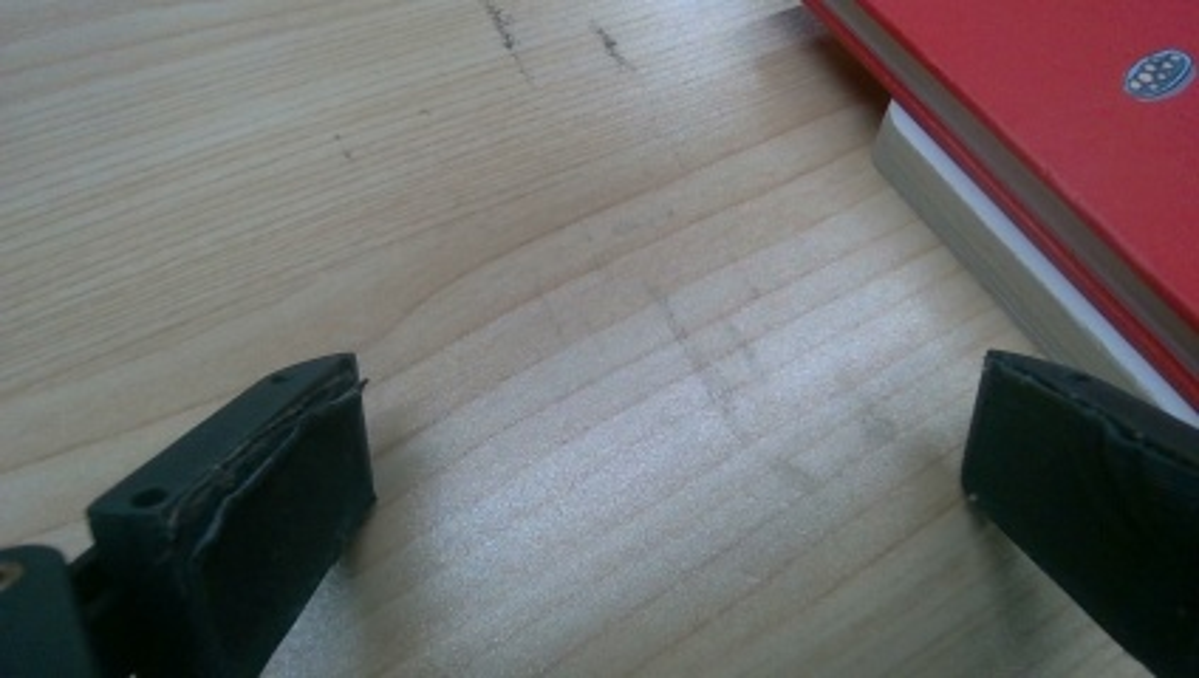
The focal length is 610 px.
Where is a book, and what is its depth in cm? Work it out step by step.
Location: (1056, 314)
Edge pixels: (1002, 306), (1047, 263)
Size in the image = √((1047 − 1002)² + (306 − 263)²) = 62 px
Actual size ≈ 1.0 cm
Depth = focal length × actual size ÷ size in the image = 610 × 1.0 ÷ 62 = 9.8 cm
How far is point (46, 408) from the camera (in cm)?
10.3
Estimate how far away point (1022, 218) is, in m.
0.102
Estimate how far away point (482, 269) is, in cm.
11.4
